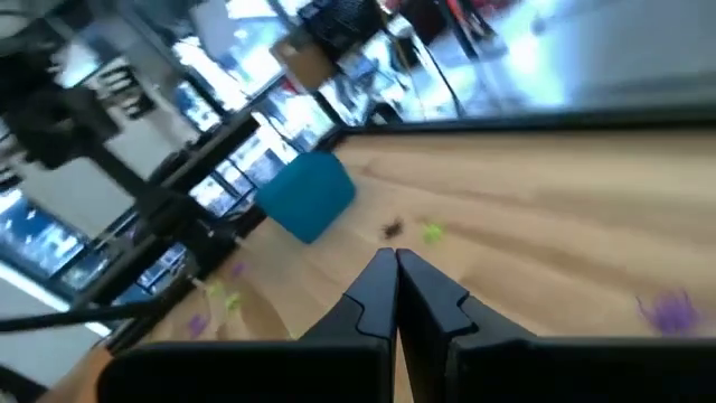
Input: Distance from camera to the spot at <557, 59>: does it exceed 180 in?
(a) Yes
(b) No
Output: (b)
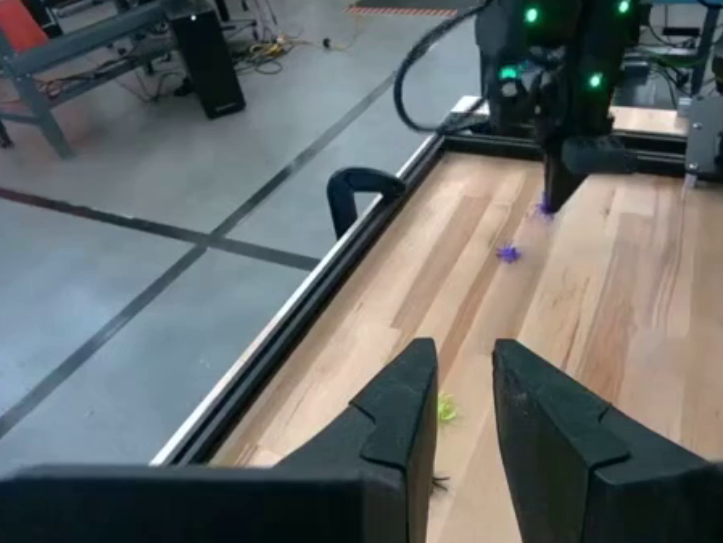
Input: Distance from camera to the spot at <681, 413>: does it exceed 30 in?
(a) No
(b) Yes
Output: (a)
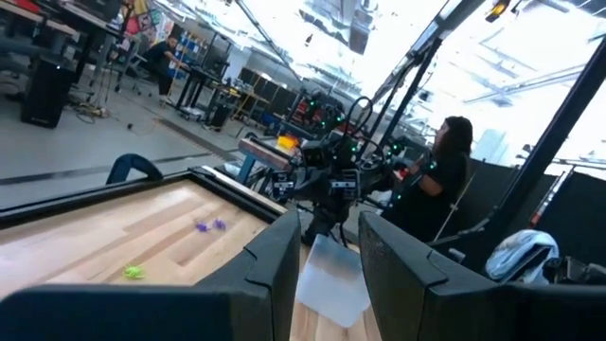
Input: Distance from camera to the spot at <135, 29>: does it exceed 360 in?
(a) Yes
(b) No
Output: (b)
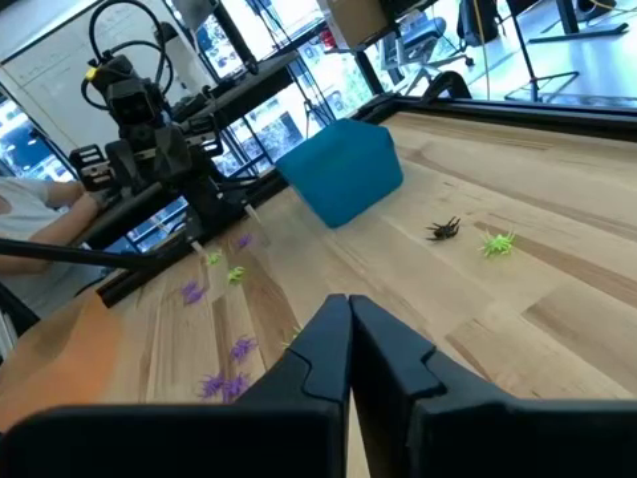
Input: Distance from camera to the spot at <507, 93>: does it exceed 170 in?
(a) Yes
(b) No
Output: (b)
